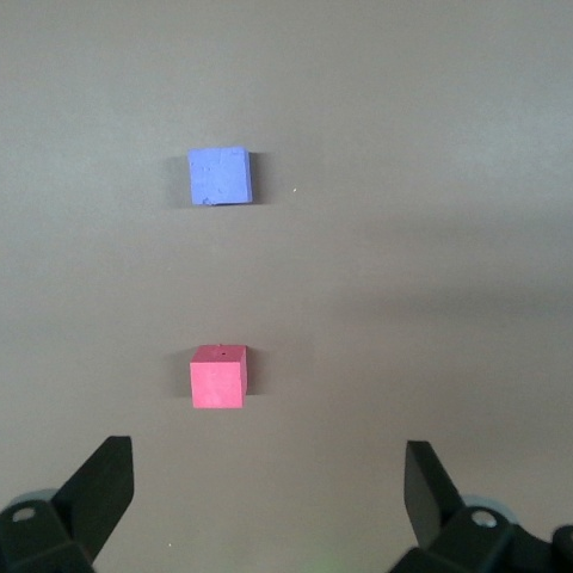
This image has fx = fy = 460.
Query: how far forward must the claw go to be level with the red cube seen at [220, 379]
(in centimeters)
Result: ~38.1 cm
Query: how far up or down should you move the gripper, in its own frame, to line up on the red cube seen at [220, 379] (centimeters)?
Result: 7.5 cm down
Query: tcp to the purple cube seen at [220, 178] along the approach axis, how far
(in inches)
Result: ~13.9 in
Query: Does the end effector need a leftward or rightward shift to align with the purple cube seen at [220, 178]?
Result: left
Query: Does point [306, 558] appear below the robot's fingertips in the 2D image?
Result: yes
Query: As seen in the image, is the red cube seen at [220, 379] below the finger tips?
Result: no
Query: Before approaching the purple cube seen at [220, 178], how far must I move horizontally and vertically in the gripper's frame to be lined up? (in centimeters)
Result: 7.5 cm left, then 15.5 cm up
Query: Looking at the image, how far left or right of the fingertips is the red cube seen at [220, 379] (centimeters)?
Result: 8.4 cm left
